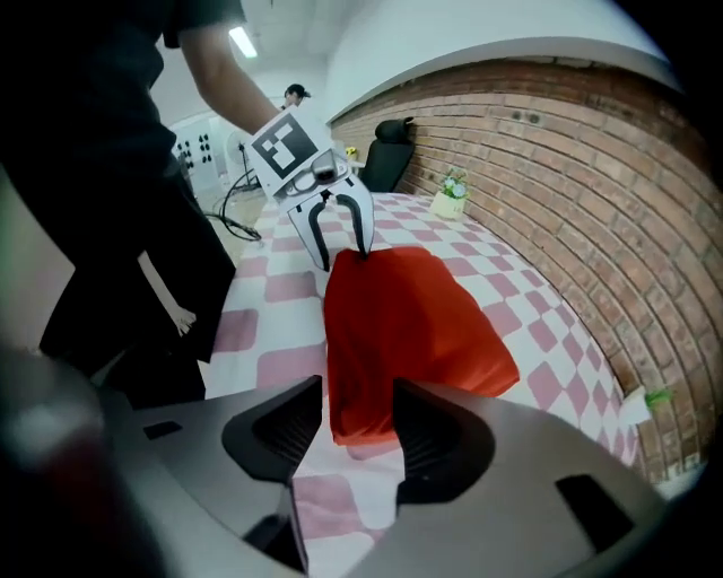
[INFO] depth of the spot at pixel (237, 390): 155 mm
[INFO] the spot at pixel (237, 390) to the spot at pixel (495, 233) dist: 827 mm
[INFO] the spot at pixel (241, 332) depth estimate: 204 mm
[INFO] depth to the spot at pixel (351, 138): 1777 mm
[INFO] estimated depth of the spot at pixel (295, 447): 65 mm
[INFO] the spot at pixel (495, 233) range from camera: 520 mm
